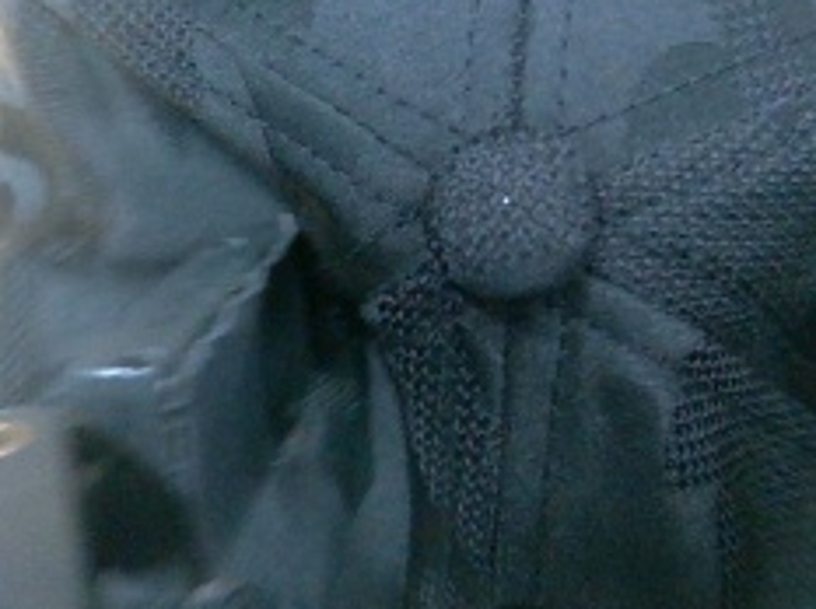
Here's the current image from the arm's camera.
> how wide would u say the top button is
Report lengths in centimetres. Return JSON.
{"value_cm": 1.6}
> How far into the scene is the top button, counting from the camera? Report lengths in centimetres. Return JSON.
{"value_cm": 7.6}
